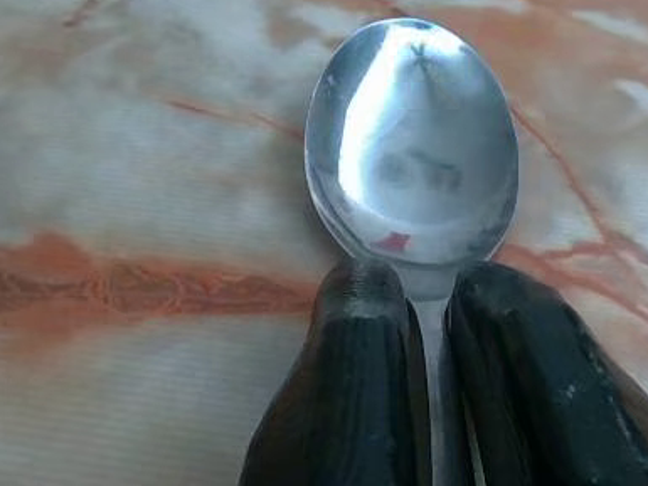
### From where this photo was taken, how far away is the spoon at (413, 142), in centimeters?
approx. 12.9 cm

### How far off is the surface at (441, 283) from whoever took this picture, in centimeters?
approx. 12.0 cm

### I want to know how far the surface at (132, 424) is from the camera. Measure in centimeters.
approx. 9.5 cm

